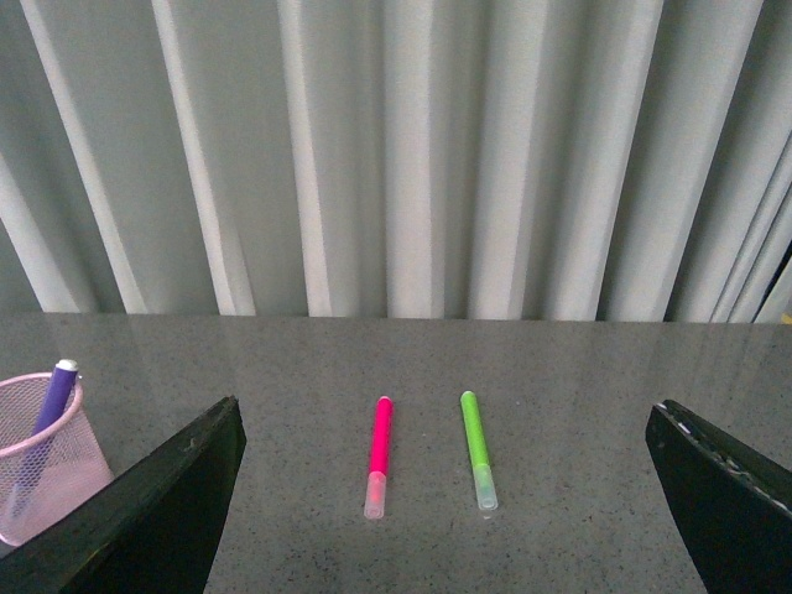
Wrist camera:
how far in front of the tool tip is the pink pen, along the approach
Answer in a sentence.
The fingertips would draw level with the pink pen after a forward move of 21.5 centimeters.

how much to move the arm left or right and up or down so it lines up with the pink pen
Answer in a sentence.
Before approaching the pink pen, the arm must first move 2.4 centimeters left and 25.9 centimeters down.

